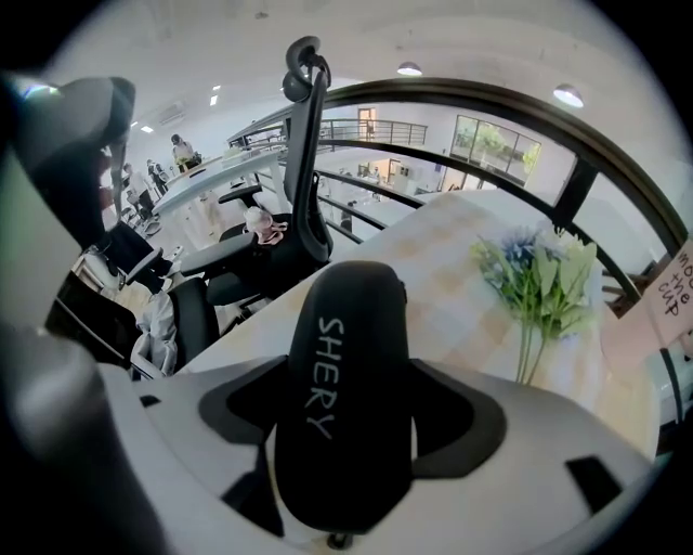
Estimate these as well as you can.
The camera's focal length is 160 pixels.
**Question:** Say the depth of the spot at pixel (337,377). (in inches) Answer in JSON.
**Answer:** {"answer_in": 3.1}

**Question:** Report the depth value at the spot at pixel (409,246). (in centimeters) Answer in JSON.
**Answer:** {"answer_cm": 20.5}

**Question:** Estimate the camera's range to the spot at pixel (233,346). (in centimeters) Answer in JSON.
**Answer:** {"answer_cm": 13.2}

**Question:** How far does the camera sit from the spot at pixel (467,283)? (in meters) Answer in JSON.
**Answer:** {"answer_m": 0.164}

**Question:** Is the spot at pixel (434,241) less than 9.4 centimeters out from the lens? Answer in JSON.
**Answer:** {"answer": false}

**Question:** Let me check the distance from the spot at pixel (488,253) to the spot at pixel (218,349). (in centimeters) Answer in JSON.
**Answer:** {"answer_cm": 32.4}

